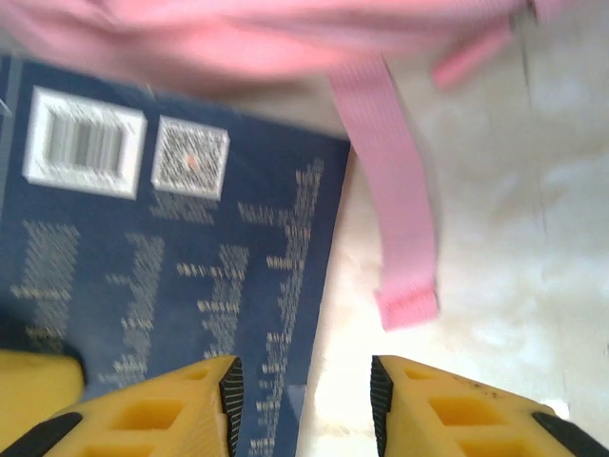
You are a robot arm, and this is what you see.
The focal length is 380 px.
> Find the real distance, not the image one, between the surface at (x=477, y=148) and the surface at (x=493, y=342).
About 0.080 m.
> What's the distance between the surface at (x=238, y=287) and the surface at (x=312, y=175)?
About 0.055 m.
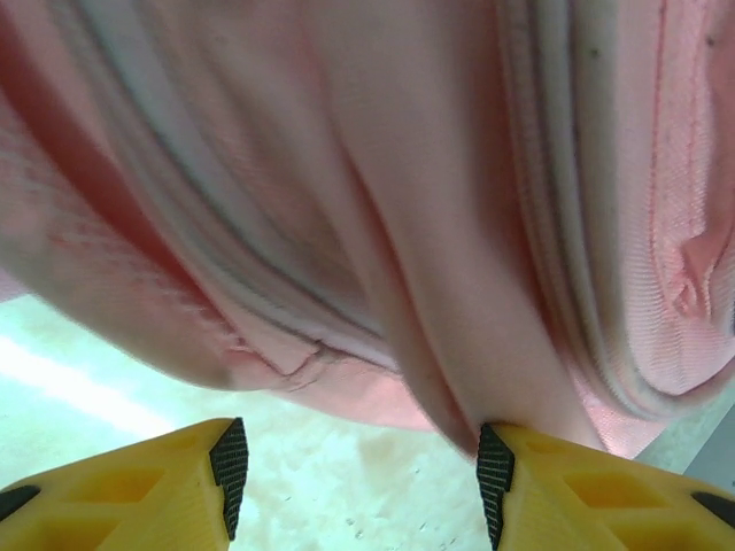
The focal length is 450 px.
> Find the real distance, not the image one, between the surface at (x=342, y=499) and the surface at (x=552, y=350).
About 0.172 m.
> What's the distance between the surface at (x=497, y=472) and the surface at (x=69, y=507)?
About 0.069 m.
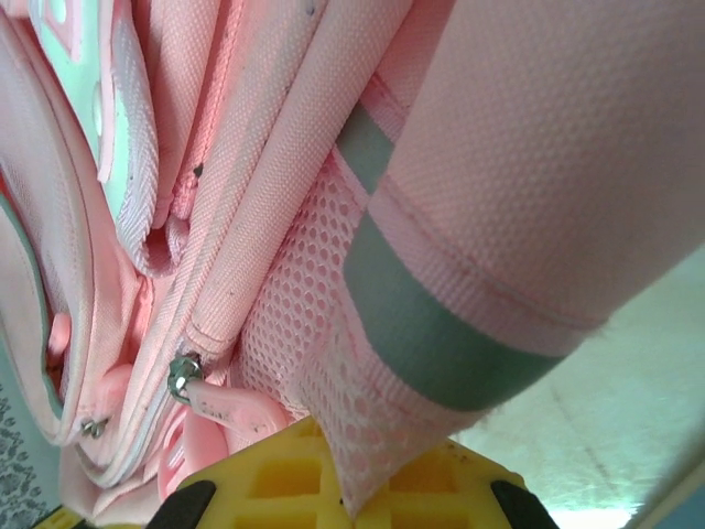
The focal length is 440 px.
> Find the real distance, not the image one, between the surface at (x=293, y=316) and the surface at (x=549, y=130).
About 0.064 m.
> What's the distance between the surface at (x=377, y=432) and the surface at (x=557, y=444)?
About 0.101 m.
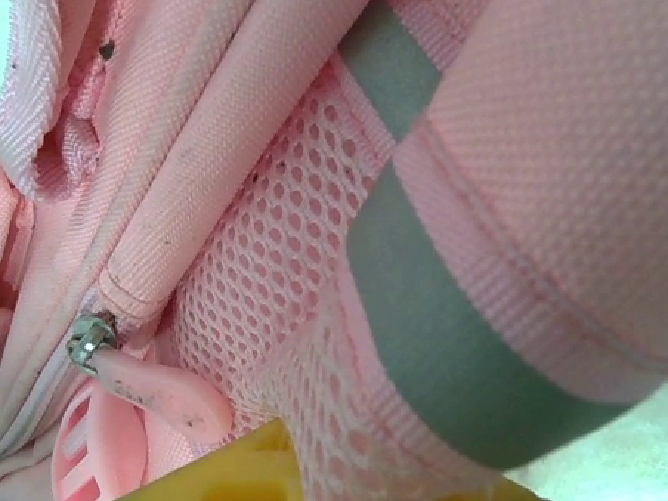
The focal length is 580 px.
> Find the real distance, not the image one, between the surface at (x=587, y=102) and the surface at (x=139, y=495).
About 0.063 m.
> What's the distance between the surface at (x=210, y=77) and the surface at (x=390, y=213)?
About 0.042 m.
